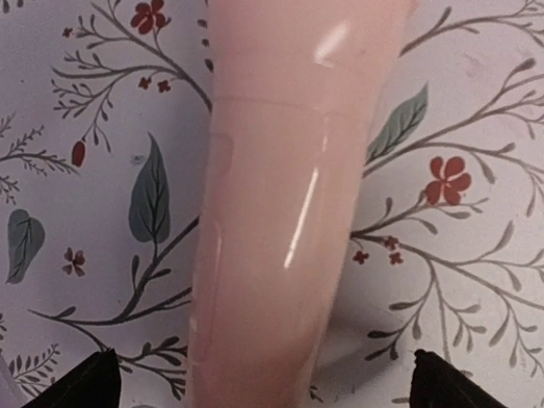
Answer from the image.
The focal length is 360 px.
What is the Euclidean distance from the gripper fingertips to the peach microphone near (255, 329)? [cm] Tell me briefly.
roughly 3.0 cm
